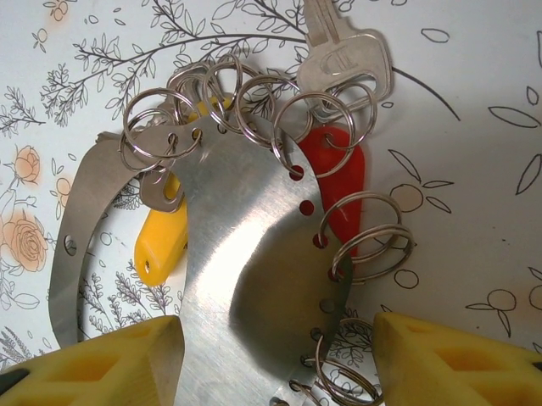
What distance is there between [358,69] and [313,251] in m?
0.052

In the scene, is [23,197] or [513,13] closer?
[513,13]

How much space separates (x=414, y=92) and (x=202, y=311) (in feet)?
0.299

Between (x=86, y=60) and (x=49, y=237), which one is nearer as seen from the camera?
(x=86, y=60)

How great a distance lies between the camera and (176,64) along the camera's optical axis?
0.114 meters

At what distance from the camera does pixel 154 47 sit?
117 millimetres

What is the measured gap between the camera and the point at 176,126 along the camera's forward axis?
0.110 meters

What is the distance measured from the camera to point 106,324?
0.477ft

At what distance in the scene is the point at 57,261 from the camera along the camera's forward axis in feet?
0.490

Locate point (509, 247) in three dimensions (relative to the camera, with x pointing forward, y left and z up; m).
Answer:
(0.081, -0.059, -0.011)

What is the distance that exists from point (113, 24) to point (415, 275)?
0.136 meters

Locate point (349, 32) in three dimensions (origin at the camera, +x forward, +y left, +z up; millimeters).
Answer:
(90, -22, 47)

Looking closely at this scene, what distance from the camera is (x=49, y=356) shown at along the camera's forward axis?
0.070 metres

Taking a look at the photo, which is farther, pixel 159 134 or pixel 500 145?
pixel 159 134

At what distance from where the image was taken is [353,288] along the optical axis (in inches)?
3.94

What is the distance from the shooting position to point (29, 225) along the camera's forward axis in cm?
16.0

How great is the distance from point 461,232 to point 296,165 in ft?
0.154

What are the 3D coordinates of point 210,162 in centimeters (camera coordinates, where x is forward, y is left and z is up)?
(10.1, 1.8, 1.2)

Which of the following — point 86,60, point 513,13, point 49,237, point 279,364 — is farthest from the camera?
point 49,237

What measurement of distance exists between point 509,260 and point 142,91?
0.418 feet

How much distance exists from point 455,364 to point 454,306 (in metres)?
0.020

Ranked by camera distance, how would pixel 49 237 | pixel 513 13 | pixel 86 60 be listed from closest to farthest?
1. pixel 513 13
2. pixel 86 60
3. pixel 49 237

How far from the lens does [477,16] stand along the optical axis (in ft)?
0.257
